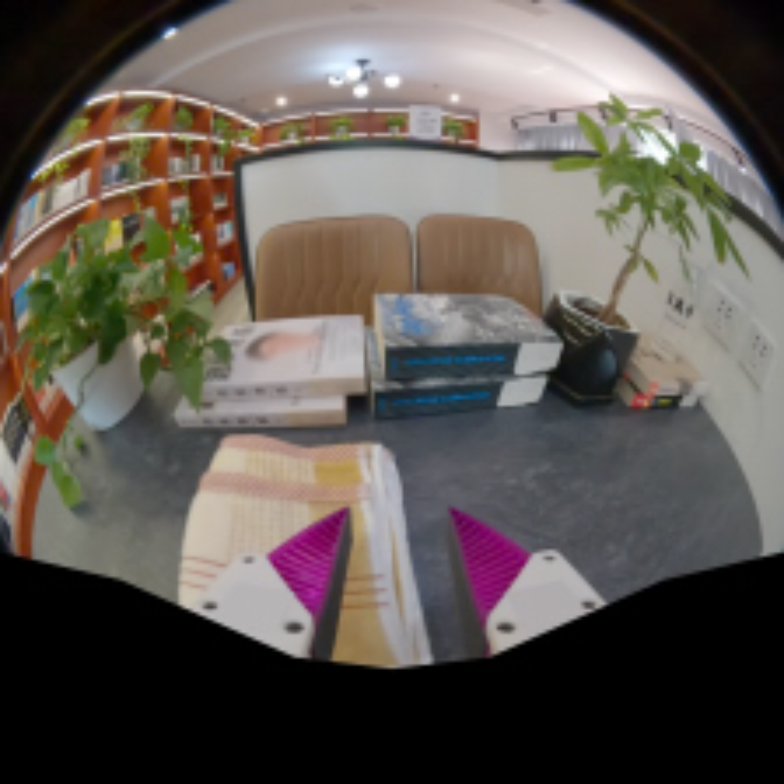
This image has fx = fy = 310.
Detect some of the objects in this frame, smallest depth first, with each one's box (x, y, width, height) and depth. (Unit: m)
1. black plant pot: [542, 290, 95, 112], 0.306 m
2. thick dark book: [374, 294, 190, 88], 0.308 m
3. small book: [175, 396, 171, 31], 0.311 m
4. thick dark book: [368, 329, 178, 91], 0.320 m
5. white book: [203, 315, 165, 87], 0.336 m
6. brown leather chair: [256, 217, 157, 109], 0.716 m
7. brown leather chair: [416, 214, 126, 101], 0.825 m

